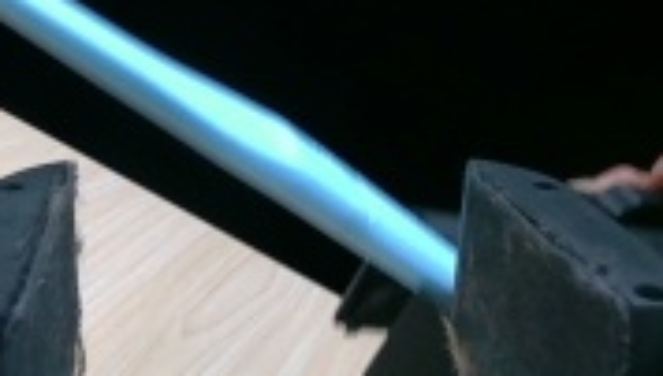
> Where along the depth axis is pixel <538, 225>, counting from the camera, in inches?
about 3.6 inches
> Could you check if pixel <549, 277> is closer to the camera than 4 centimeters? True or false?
false
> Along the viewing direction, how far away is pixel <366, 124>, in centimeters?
about 111.2 centimeters
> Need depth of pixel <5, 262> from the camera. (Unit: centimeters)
about 7.2 centimeters
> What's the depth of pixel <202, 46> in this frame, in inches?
about 44.2 inches
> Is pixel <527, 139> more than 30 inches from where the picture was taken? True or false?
true
